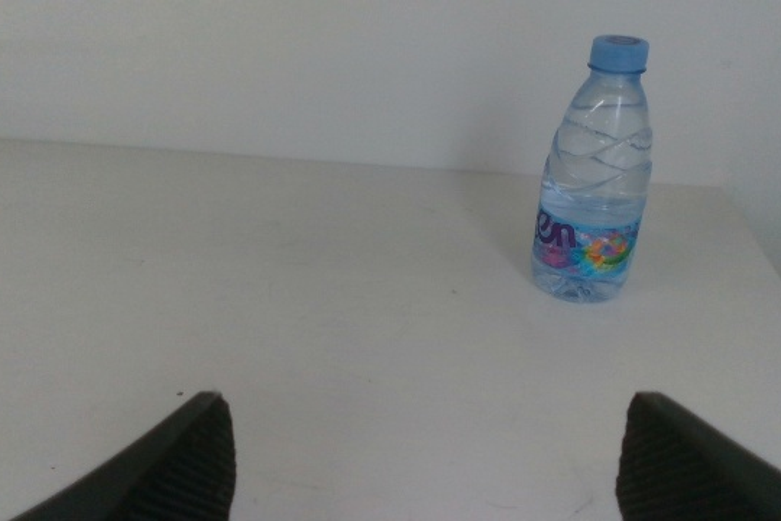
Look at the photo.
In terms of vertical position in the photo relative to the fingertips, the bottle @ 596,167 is further up.
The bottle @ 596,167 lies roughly 0.302 m from the fingertips.
